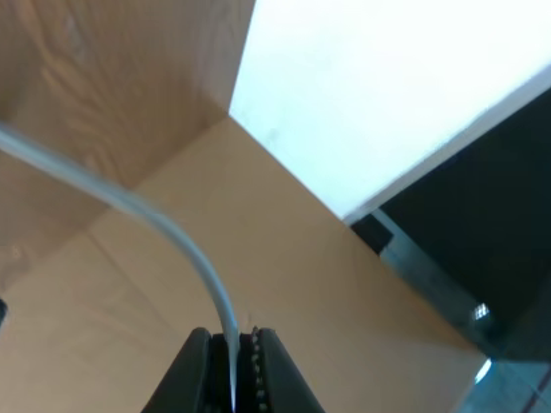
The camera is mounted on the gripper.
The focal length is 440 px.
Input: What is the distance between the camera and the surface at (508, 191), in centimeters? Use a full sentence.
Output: The surface at (508, 191) sits 69.2 centimeters from the camera.
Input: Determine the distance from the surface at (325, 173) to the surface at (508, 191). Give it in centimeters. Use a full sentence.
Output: A straight line from the surface at (325, 173) to the surface at (508, 191) would be 32.7 centimeters long.
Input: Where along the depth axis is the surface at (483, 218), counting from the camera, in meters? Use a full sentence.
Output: The depth of the surface at (483, 218) is 0.776 meters.
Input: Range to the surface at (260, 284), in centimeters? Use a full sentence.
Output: The camera sees the surface at (260, 284) at a depth of 89.1 centimeters.
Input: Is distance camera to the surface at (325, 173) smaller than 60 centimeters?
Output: No.
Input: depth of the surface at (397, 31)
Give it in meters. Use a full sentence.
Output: The estimated depth of the surface at (397, 31) from the camera is 0.537 meters.
